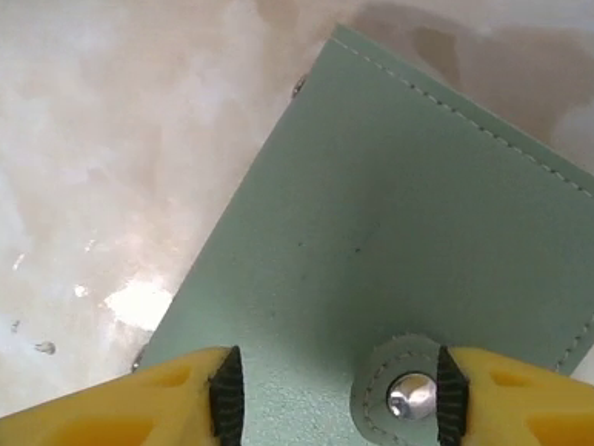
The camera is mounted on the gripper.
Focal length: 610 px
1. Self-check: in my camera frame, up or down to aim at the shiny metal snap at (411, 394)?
down
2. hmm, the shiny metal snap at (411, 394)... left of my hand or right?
right
